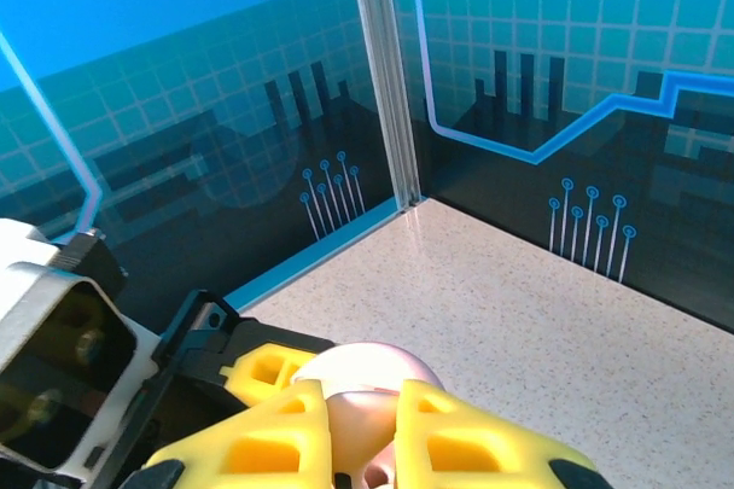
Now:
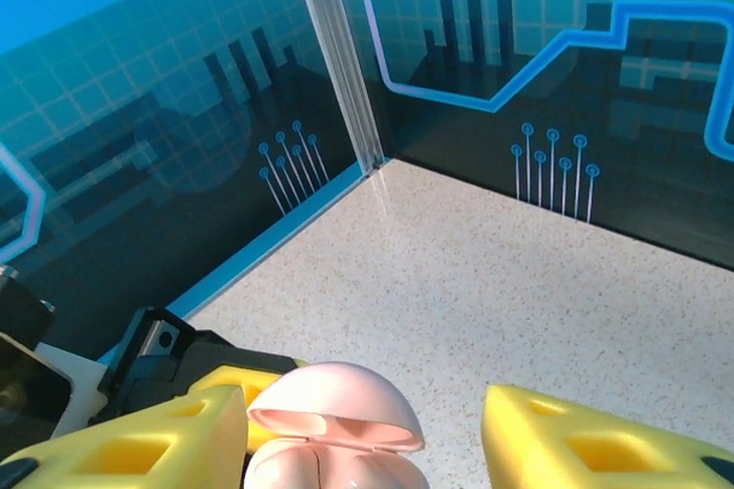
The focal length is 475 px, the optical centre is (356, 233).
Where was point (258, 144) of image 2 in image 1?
[303, 169]
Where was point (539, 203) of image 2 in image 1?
[571, 258]
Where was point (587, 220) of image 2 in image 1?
[619, 280]
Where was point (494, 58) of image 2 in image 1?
[541, 113]
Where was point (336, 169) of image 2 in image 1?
[373, 202]
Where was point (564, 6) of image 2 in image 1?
[615, 72]
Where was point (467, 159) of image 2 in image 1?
[504, 207]
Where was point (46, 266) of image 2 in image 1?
hidden
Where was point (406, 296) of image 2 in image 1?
[430, 333]
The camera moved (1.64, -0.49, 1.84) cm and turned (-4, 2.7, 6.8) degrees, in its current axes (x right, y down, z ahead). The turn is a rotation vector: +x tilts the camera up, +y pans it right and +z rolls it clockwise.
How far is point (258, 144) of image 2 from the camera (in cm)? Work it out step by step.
Match in image 1: (303, 169)
Lens distortion: small
Without the rotation = (303, 169) rotated by (4, -2.7, -6.8) degrees = (270, 143)
Shift in x = 270 - 258 = 12 px
Pixels from centre = 270 - 356 = -86 px
Depth = (focal length * move right - pixels from centre * move ahead) / shift = (475 * 1.64 - (-86) * 1.84) / 12 = (779 - (-158.24)) / 12 = 937.24 / 12 = 78.1 cm
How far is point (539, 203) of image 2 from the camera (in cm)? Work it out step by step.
Match in image 1: (571, 258)
Lens distortion: small
Without the rotation = (571, 258) rotated by (4, -2.7, -6.8) degrees = (544, 201)
Shift in x = 544 - 539 = 5 px, too small to triangulate
Depth by eye ~ 70.3 cm
